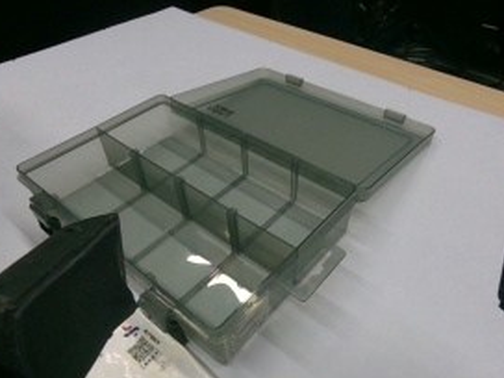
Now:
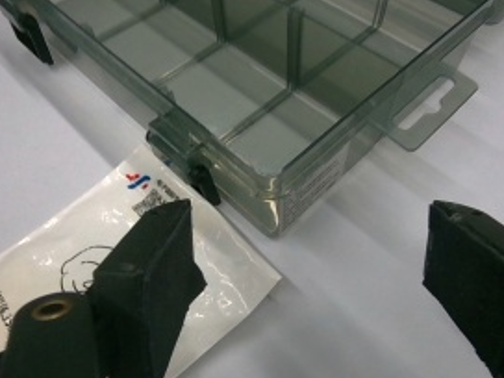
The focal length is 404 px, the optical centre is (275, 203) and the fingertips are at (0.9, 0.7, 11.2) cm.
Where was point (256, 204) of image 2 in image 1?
[210, 344]
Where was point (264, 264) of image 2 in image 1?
out of view
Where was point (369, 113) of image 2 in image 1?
[277, 278]
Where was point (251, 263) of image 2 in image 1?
out of view
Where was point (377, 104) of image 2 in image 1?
[282, 272]
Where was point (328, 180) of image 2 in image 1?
[259, 320]
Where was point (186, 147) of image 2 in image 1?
[163, 310]
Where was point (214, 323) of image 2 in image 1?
out of view
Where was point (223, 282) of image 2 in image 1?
out of view
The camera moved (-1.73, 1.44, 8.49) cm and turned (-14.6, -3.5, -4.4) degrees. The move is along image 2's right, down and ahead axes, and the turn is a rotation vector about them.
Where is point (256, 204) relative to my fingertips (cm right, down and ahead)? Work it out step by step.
Same point in image 1: (210, 344)
Lens distortion: small
With the camera's turn undone = (210, 344) rotated by (14.6, 3.5, 4.4) degrees = (232, 231)
Parallax in y = 231 − 204 = 27 px
Pixels from centre = 231 − 203 = 28 px
Depth = (focal length × move down − pixels from centre × move ahead) / parallax = (404 × 1.44 − 28 × 8.49) / 27 = (581.76 − 237.72) / 27 = 344.04 / 27 = 12.7 cm
Right of the camera = (x − centre x) × depth / focal length = (256 − 275) × 12.7 / 404 = -0.6 cm
Down from the camera = (y − centre y) × depth / focal length = (204 − 203) × 12.7 / 404 = 0.0 cm
Offset = (right, down, depth) − fingertips = (-0.6, 0.0, 12.7) − (0.9, 0.7, 11.2) = (-1.5, -0.7, 1.5) cm
Is that point where the fingertips would close? no
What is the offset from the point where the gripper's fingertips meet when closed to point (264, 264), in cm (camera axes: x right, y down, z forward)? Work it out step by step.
Same point in image 1: out of view, so can't triangulate
Depth ≈ 12.9 cm
Right of the camera = (x − centre x) × depth / focal length = (264 − 275) × 12.9 / 404 = -0.4 cm
Down from the camera = (y − centre y) × depth / focal length = (264 − 203) × 12.9 / 404 = 1.9 cm
Offset = (right, down, depth) − fingertips = (-0.4, 1.9, 12.9) − (0.9, 0.7, 11.2) = (-1.3, 1.2, 1.7) cm
Is that point where the fingertips would close? maybe
